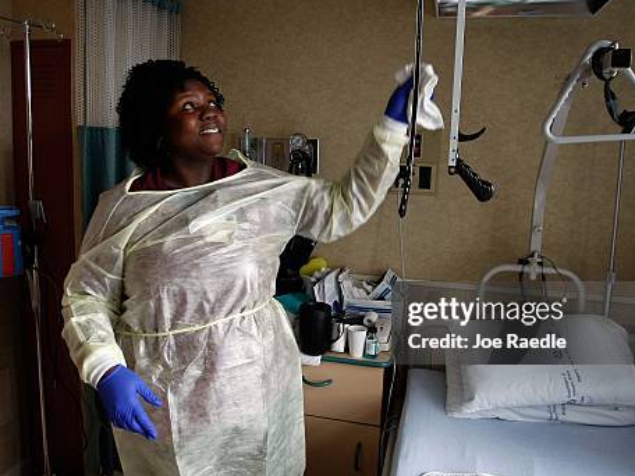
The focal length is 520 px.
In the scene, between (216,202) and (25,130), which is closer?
(216,202)

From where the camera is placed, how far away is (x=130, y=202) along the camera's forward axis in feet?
4.20

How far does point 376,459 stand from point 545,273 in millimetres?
924

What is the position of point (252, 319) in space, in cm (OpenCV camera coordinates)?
(-16, 21, 132)

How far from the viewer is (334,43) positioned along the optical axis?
215 cm

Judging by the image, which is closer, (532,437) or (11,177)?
(532,437)

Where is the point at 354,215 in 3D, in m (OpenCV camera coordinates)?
(0.09, -0.06, 1.30)

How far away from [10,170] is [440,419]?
75.7 inches

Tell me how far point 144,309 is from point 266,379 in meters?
0.36

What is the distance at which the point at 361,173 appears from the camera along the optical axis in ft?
4.02

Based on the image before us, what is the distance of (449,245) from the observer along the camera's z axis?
2160 mm

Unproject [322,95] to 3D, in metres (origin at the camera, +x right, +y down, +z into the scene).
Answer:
(0.02, -0.61, 2.19)

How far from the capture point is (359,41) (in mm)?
2123

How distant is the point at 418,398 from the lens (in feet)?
5.93

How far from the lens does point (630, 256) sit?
2022 millimetres

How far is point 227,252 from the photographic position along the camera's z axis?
1250 mm

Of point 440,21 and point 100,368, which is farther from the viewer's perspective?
point 440,21

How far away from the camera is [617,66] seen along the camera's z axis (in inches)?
51.7

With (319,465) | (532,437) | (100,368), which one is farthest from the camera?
(319,465)

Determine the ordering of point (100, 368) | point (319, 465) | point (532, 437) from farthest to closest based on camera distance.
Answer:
1. point (319, 465)
2. point (532, 437)
3. point (100, 368)

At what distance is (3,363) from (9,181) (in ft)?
2.50

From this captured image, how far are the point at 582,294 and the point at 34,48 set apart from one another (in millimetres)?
2317

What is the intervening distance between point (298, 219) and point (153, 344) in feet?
1.58
